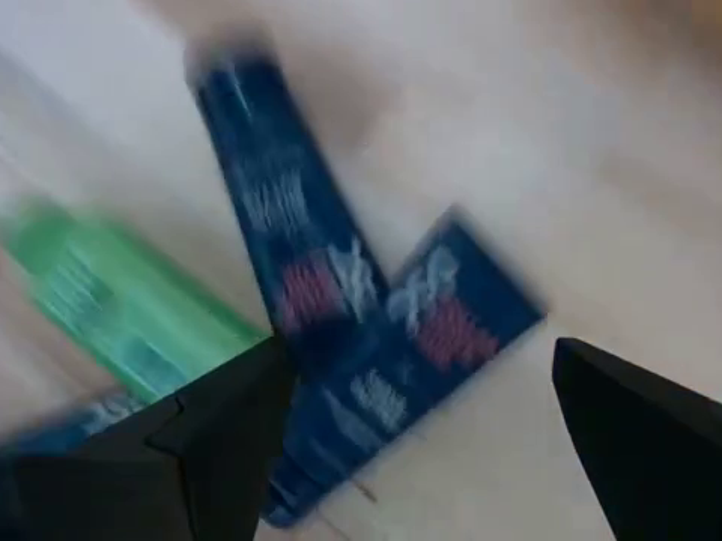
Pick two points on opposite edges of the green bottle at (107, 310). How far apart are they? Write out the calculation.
Real size ≈ 3.6 cm
Edges: (80, 345), (154, 250)
Size in pixels = √((154 − 80)² + (345 − 250)²) = 120 px
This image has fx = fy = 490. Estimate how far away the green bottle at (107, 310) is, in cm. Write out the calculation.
Depth = focal length × real size ÷ size in pixels = 490 × 3.6 ÷ 120 = 14.7 cm
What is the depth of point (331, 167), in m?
0.164
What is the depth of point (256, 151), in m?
0.142
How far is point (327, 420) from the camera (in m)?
0.139
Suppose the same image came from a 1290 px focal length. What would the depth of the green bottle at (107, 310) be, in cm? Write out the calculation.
Depth = focal length × real size ÷ size in pixels = 1290 × 3.6 ÷ 120 = 38.7 cm
